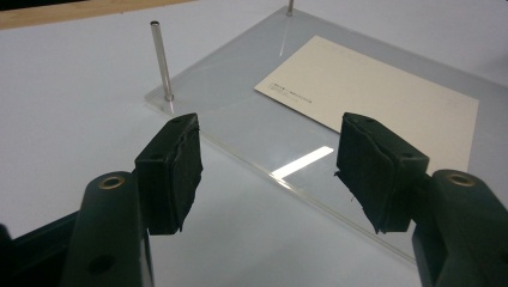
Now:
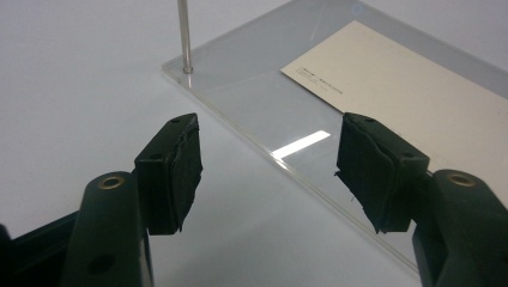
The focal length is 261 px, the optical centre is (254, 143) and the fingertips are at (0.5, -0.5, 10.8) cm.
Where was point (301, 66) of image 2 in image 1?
[272, 82]
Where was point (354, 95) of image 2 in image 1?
[323, 102]
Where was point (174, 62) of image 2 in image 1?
[155, 92]
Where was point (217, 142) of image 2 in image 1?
[208, 163]
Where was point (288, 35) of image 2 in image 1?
[258, 54]
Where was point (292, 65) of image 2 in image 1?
[264, 82]
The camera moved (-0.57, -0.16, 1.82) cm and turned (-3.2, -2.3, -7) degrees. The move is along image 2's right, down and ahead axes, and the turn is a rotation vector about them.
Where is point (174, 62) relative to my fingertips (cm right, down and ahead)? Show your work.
In image 1: (155, 92)
Lens distortion: small
With the camera's turn undone = (155, 92) rotated by (3.2, 2.3, 7) degrees = (173, 66)
Shift in y = 66 - 62 = 4 px, too small to triangulate
Estimated depth ≈ 21.7 cm
Right of the camera = (x - centre x) * depth / focal length = (174 - 254) * 21.7 / 261 = -6.7 cm
Down from the camera = (y - centre y) * depth / focal length = (62 - 143) * 21.7 / 261 = -6.7 cm
Offset = (right, down, depth) - fingertips = (-6.7, -6.7, 21.7) - (0.5, -0.5, 10.8) = (-7.2, -6.2, 10.9) cm
Between the fingers? no
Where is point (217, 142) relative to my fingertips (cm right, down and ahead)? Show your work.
In image 1: (208, 163)
Lens distortion: small
With the camera's turn undone = (208, 163) rotated by (3.2, 2.3, 7) degrees = (218, 143)
Shift in x = 218 - 217 = 1 px, too small to triangulate
Estimated depth ≈ 17.4 cm
Right of the camera = (x - centre x) * depth / focal length = (217 - 254) * 17.4 / 261 = -2.5 cm
Down from the camera = (y - centre y) * depth / focal length = (142 - 143) * 17.4 / 261 = -0.1 cm
Offset = (right, down, depth) - fingertips = (-2.5, -0.1, 17.4) - (0.5, -0.5, 10.8) = (-3.0, 0.4, 6.6) cm
Between the fingers? no
